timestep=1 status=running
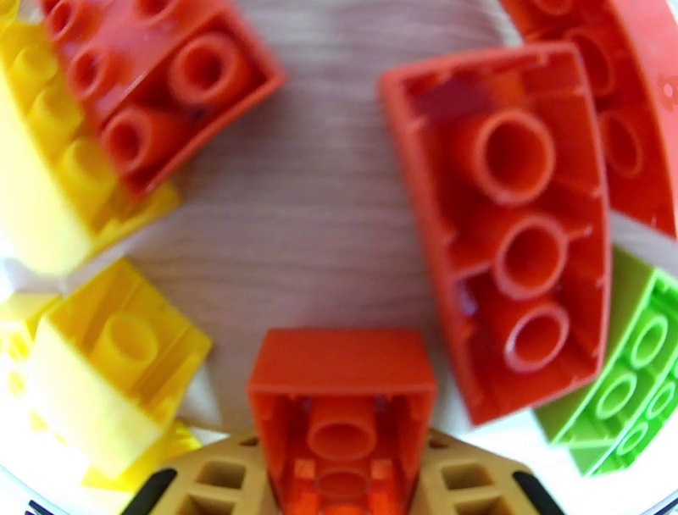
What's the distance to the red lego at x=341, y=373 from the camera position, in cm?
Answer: 6 centimetres
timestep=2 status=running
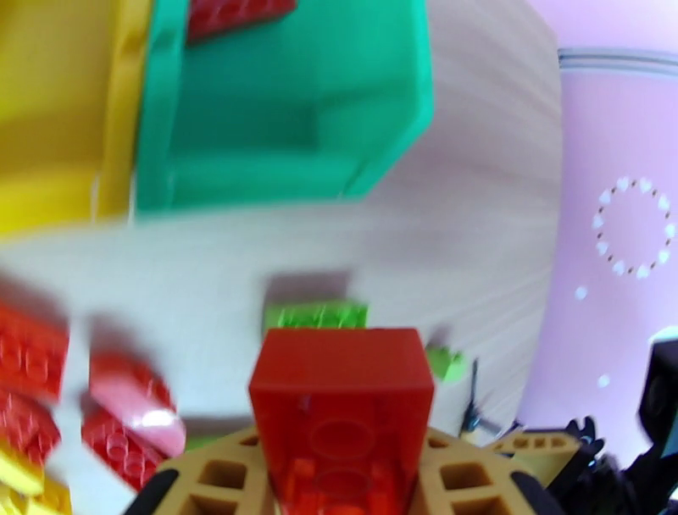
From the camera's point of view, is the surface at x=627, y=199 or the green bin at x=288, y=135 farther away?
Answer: the surface at x=627, y=199
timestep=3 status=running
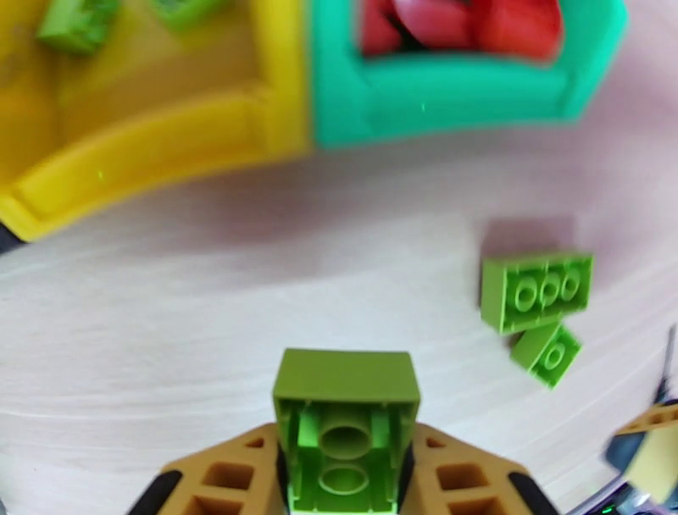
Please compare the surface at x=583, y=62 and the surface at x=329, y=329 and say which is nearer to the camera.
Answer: the surface at x=583, y=62
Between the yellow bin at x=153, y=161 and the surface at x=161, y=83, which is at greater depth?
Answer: the surface at x=161, y=83
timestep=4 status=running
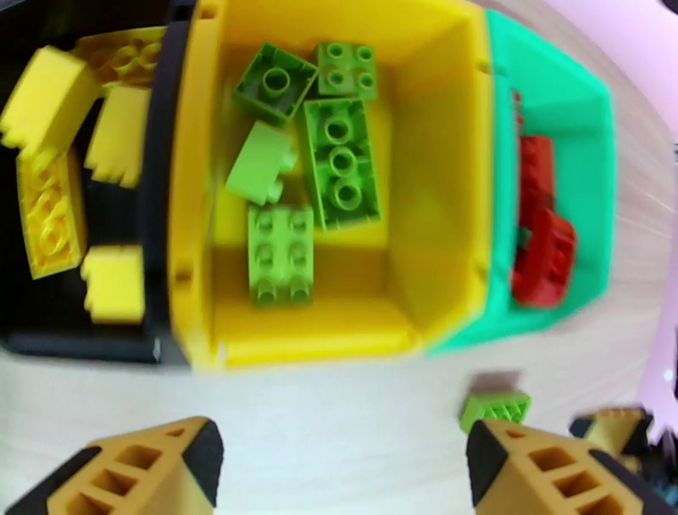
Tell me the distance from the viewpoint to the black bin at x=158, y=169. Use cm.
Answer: 10 centimetres
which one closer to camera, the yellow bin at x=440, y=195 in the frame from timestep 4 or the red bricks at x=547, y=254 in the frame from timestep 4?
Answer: the yellow bin
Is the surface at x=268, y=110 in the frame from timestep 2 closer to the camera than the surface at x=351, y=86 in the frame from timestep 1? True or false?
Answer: false
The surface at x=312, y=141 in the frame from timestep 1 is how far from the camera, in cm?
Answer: 6 centimetres
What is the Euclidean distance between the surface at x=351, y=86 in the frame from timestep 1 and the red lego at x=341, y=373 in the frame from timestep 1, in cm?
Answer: 5 centimetres
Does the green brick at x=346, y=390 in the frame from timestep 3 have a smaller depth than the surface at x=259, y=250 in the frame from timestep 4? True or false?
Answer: true
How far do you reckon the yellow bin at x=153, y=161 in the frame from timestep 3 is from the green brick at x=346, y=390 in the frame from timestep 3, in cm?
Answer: 9 centimetres
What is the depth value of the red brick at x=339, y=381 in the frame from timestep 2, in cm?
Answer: 6 centimetres
